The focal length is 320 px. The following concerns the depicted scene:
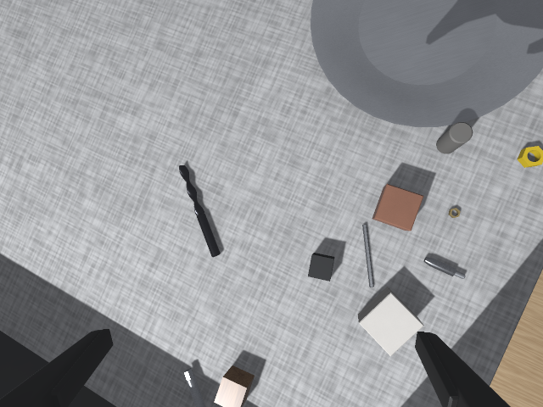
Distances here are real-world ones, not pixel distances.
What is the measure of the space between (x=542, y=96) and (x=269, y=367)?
1.374ft

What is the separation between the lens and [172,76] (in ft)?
1.374

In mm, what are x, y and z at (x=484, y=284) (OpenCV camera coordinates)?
(222, 84, 316)

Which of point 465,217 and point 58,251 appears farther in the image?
point 58,251

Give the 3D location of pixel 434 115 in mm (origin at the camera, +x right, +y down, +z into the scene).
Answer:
(172, -92, 321)

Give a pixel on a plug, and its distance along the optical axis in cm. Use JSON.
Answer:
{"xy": [443, 267], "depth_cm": 31.8}

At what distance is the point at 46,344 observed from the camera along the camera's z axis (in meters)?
0.435

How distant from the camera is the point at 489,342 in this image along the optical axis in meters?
0.311

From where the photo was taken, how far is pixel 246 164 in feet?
1.269

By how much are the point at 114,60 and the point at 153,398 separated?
0.438 meters

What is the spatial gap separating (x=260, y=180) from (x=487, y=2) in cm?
31.7

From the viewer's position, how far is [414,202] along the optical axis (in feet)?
0.995

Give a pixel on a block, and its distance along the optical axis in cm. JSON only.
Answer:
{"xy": [321, 266], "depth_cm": 33.4}

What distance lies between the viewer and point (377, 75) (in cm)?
35.1

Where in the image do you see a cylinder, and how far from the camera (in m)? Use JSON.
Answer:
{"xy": [454, 137], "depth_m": 0.289}

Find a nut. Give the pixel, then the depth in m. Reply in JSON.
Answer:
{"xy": [457, 213], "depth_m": 0.324}

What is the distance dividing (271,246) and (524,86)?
1.018 feet

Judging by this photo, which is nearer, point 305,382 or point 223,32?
point 305,382

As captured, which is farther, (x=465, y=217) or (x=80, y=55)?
(x=80, y=55)

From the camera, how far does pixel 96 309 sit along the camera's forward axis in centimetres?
42.1

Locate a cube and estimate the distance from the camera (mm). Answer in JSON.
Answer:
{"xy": [398, 207], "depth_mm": 307}

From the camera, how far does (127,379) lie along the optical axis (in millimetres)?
404
